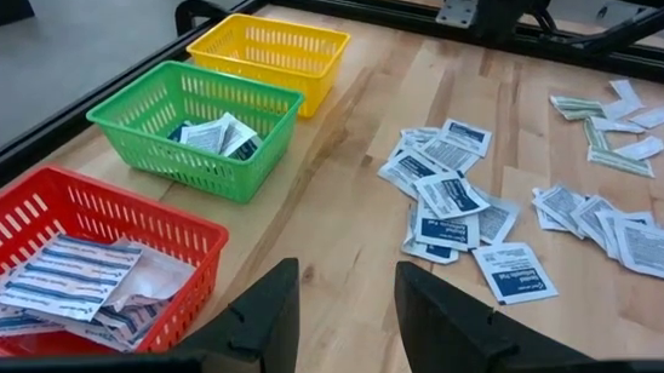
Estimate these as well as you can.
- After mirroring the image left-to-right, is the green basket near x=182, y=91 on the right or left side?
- Right
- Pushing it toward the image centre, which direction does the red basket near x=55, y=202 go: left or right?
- Right
